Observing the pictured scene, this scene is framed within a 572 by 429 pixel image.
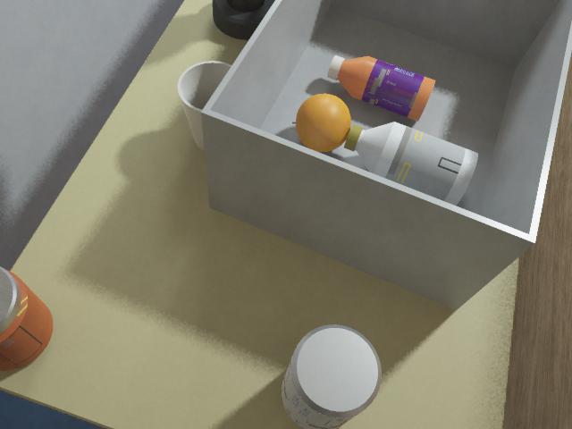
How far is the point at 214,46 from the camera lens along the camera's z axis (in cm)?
72.4

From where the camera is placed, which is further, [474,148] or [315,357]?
[474,148]

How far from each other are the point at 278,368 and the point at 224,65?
33.9cm

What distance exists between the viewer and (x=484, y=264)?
1.541 ft

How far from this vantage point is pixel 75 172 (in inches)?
23.88

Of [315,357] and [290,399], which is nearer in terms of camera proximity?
[315,357]

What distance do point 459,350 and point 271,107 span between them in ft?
1.219

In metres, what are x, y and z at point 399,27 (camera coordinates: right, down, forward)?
(0.170, -0.279, 0.767)

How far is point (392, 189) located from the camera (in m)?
0.432

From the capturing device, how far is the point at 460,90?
0.720 m

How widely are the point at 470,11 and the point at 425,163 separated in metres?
0.273

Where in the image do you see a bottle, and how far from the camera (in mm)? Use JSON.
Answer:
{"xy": [383, 85], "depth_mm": 648}

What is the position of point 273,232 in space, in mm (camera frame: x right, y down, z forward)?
(-14, 21, 586)

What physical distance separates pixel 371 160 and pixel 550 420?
0.522 m

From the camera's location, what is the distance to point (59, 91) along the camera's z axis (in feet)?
3.474

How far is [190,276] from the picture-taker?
55.7cm

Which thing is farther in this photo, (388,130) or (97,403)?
(388,130)

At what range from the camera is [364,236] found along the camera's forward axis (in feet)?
1.684

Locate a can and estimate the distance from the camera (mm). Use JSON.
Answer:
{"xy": [331, 377], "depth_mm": 409}
